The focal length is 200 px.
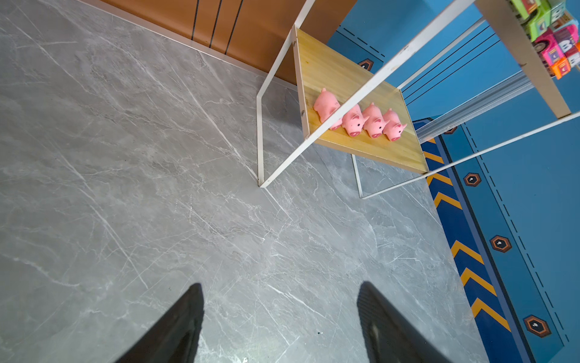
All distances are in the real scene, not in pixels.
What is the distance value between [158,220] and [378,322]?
29.1cm

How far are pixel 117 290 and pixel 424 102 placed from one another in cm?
89.5

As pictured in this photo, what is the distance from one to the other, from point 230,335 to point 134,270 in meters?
0.15

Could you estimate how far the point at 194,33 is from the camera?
1.430ft

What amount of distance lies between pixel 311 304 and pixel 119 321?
0.885 ft

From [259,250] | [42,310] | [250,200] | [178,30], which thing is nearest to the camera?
[42,310]

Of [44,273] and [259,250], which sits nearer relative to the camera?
[44,273]

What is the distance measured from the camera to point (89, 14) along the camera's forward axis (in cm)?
33.1

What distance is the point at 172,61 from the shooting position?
0.38 metres

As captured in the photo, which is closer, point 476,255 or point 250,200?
point 250,200

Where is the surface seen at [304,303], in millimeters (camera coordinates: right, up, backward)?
(37, -200, -347)

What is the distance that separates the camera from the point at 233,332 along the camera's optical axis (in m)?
0.28

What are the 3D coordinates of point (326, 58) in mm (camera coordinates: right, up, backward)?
(75, 188, -345)

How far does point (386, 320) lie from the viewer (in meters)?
0.07

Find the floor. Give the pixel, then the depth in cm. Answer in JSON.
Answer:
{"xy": [156, 157], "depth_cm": 30.8}

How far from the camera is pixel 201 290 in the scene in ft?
0.29

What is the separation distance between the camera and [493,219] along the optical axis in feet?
2.08

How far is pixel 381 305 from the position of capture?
77 millimetres
